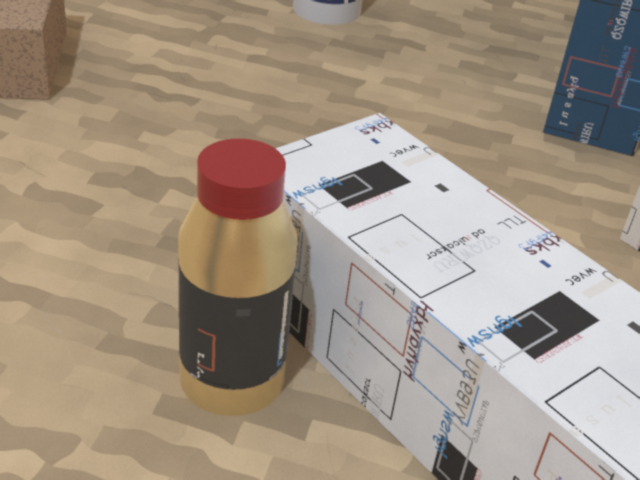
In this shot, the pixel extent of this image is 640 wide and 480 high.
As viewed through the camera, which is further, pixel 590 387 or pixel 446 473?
pixel 446 473

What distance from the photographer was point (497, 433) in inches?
12.06

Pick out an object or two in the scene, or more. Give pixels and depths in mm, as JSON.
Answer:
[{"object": "bottle", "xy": [236, 279], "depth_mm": 316}]

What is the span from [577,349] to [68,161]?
0.291 metres

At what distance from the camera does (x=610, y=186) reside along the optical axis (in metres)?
0.512

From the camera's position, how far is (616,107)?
1.724 ft

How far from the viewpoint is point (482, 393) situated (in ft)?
1.003

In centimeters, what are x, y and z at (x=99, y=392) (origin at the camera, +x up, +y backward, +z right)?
(-6.0, -36.3, -8.7)

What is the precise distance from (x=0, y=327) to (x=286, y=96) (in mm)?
240

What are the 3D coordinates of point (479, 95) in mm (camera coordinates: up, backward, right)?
(91, -581, 100)

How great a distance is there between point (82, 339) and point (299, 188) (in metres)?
0.112

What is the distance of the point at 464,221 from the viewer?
35.7 cm

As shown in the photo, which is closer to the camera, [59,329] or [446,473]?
[446,473]

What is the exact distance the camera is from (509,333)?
309 mm

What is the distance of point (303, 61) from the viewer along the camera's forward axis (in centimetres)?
59.5

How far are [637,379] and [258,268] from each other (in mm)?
130

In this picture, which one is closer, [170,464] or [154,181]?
[170,464]

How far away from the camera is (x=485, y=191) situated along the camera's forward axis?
0.374 metres
